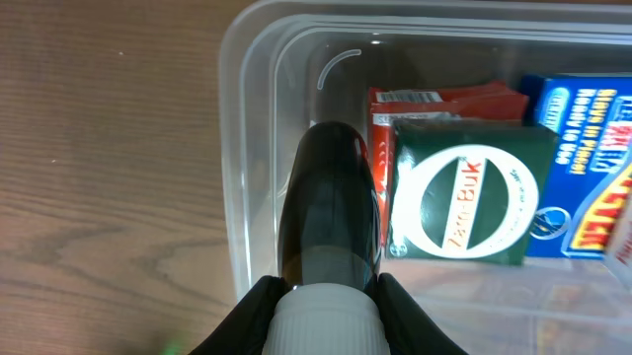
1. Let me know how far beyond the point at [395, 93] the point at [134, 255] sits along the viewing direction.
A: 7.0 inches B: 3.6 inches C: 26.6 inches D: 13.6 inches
B
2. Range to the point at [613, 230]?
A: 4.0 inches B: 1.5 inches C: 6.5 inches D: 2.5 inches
C
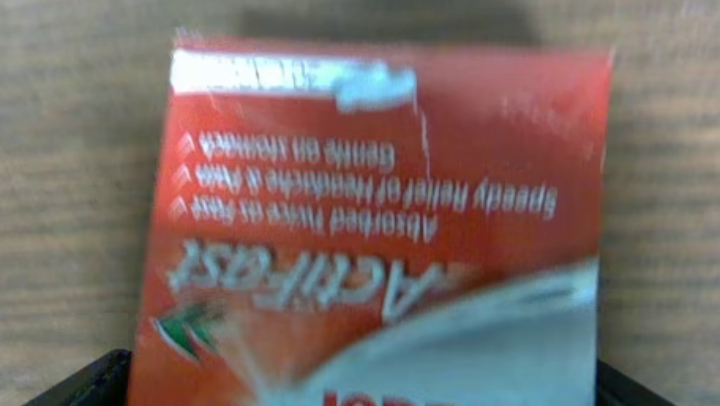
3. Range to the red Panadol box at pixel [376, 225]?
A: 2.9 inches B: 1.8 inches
A
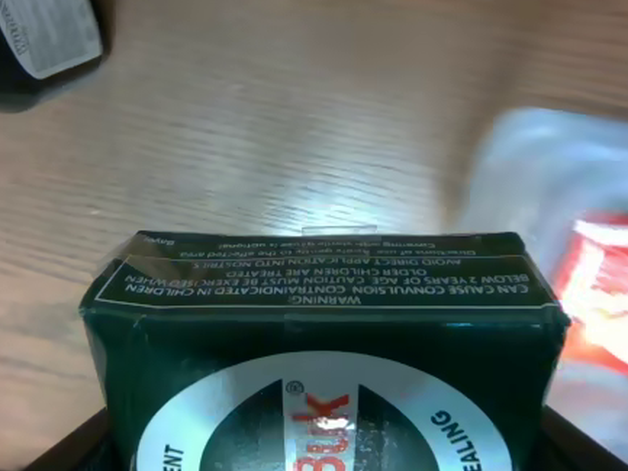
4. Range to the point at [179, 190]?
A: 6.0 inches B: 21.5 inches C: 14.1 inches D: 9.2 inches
D
